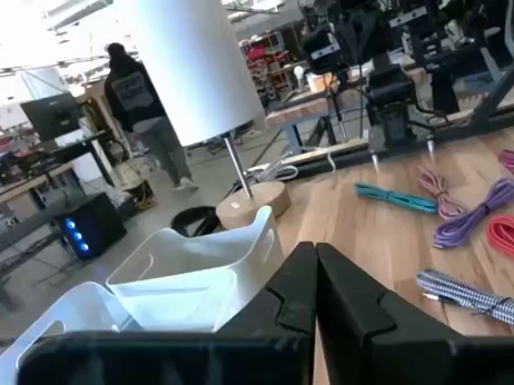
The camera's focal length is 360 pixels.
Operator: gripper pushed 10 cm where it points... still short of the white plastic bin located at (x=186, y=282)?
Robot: Yep.
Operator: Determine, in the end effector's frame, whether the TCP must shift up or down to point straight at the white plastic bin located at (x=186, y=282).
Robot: Down.
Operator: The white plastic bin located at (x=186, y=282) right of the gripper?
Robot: Nope.
